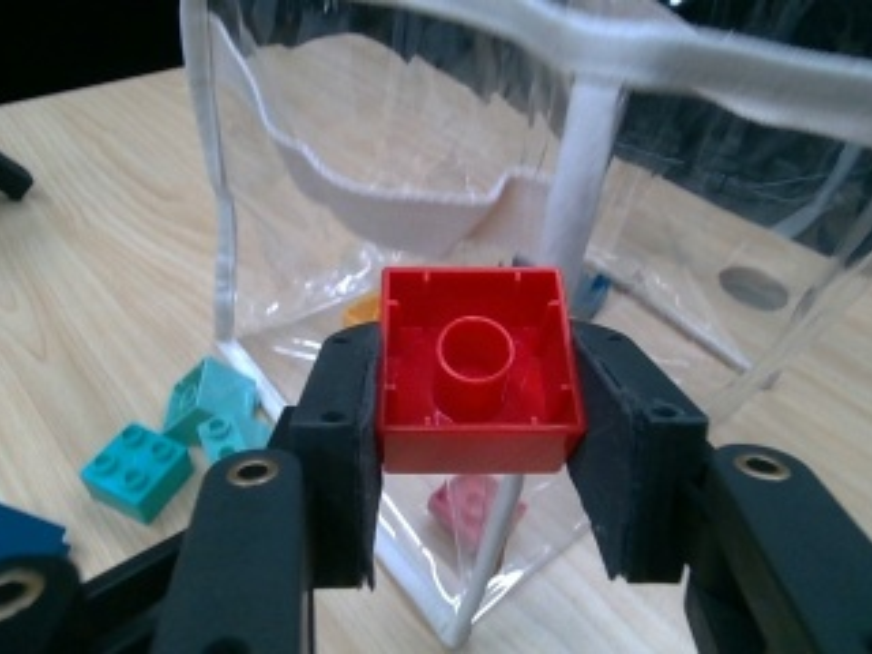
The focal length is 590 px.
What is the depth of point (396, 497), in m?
0.274
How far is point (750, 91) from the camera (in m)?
0.115
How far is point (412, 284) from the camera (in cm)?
11.1
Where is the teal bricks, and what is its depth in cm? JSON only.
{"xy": [167, 442], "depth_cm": 25.8}
